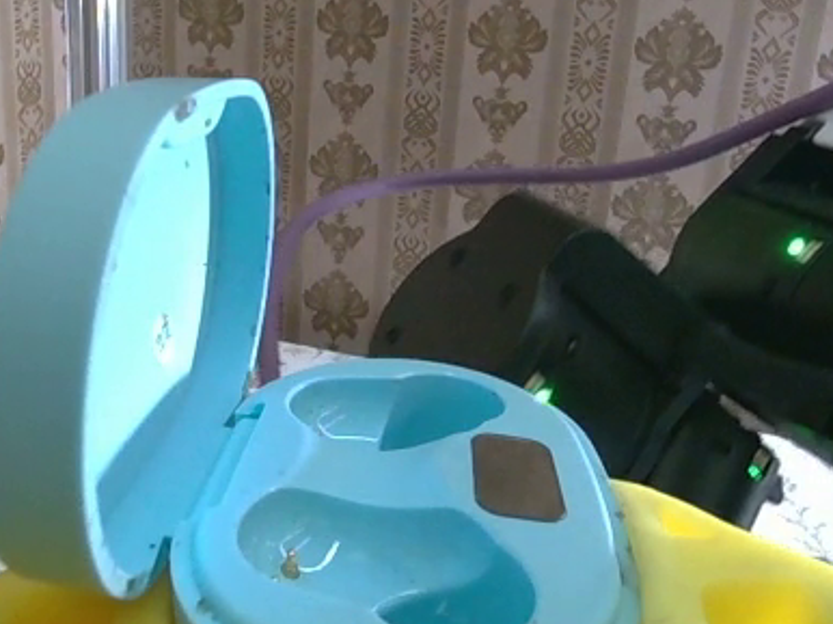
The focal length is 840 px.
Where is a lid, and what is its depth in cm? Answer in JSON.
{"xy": [143, 400], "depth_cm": 8.2}
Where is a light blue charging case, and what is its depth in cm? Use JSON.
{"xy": [389, 536], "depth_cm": 7.4}
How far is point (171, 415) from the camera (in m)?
0.088
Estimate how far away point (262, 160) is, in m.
0.095
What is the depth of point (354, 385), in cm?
9.9
